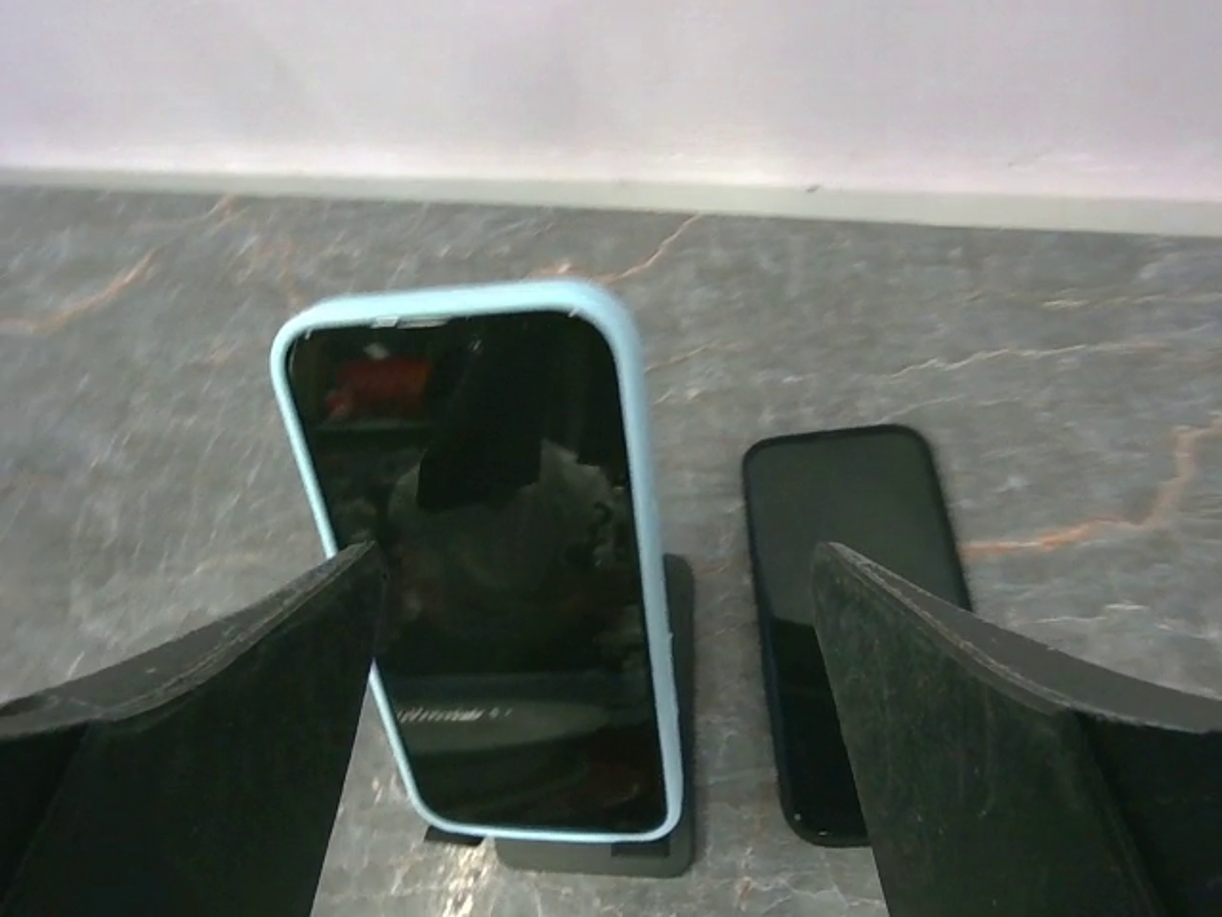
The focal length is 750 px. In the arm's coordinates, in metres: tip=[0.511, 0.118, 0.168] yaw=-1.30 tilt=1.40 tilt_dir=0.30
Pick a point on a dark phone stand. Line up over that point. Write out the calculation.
Dark phone stand: pixel (669, 858)
Spot straight below the gripper: (620, 609)
Error right in the picture ≈ -0.005 m (measured in the arm's xy plane; from this camera angle, the point appears right of the landing spot)
Error up in the picture ≈ -0.046 m
Picture right, in the arm's axes = (cos(yaw), sin(yaw)) = (cos(-1.30), sin(-1.30)) = (0.267, -0.964)
Picture up, in the arm's axes = (-sin(yaw), cos(yaw)) = (0.964, 0.267)
Move = error right × picture right + error up × picture up = -0.005 × (0.267, -0.964) + (-0.046) × (0.964, 0.267) = (-0.046, -0.007) m
Goal = tip + move = (0.511, 0.118) + (-0.046, -0.007) = (0.465, 0.111) m
Length of the move = √((-0.046)² + (-0.007)²) = 0.047 m
Lined up before the move (within 0.02 m)? 0.047 ≥ 0.02, so no
